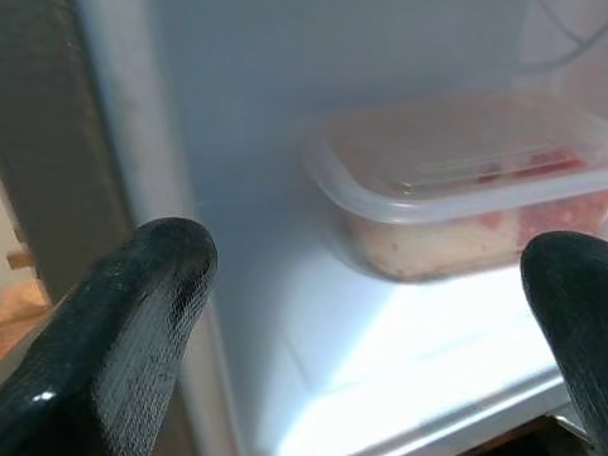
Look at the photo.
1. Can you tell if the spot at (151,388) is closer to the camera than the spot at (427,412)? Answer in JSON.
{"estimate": true}
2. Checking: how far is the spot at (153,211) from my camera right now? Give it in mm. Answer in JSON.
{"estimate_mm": 120}
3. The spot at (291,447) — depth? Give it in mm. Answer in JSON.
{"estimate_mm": 213}
